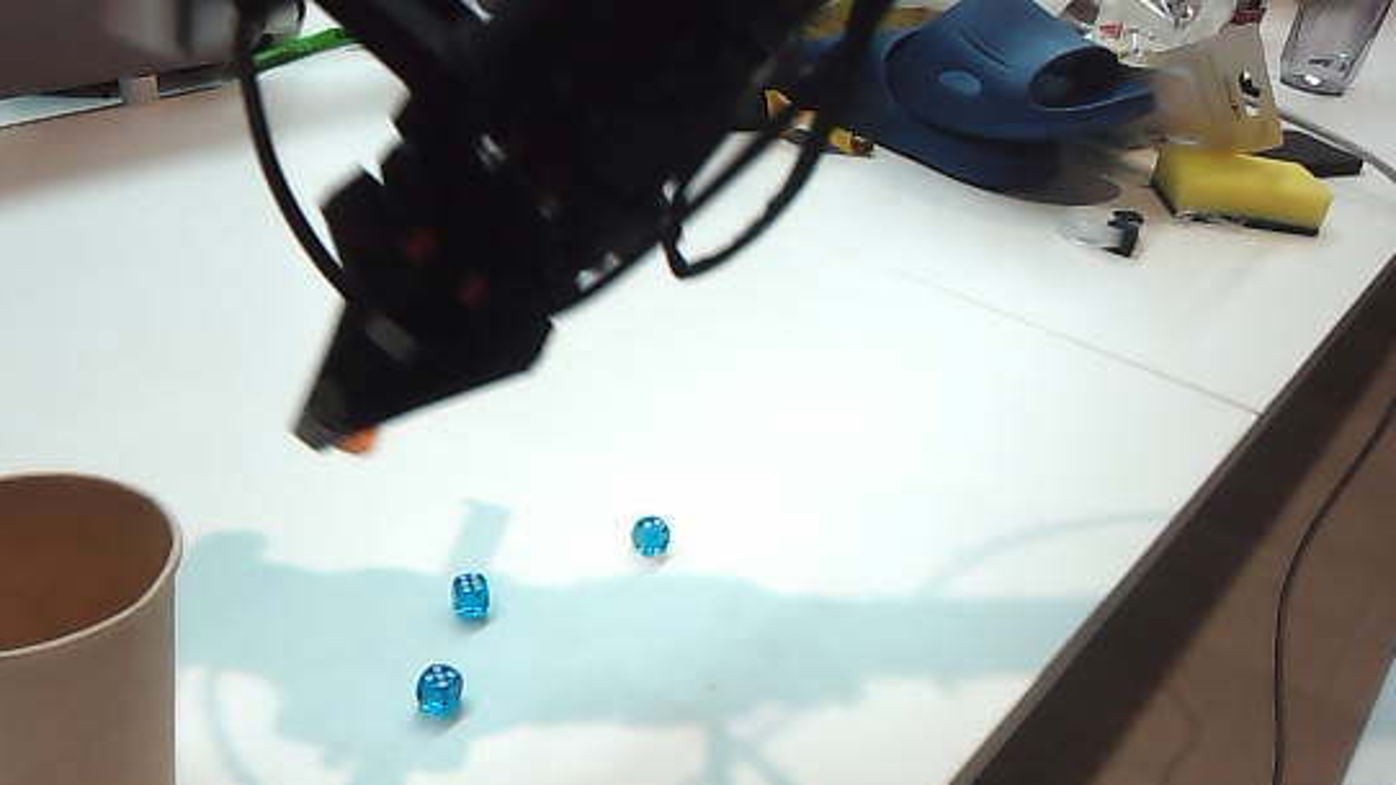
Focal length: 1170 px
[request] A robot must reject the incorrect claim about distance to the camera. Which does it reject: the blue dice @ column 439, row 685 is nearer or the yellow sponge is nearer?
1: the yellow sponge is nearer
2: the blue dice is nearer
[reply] 1: the yellow sponge is nearer
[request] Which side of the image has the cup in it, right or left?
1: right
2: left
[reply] 2: left
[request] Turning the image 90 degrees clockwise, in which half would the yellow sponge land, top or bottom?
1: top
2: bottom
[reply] 2: bottom
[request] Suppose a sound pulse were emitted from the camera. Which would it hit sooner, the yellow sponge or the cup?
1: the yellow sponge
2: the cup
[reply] 2: the cup
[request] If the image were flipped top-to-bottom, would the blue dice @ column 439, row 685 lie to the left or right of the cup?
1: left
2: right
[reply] 2: right
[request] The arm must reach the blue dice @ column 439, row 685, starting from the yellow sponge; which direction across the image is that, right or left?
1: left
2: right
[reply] 1: left
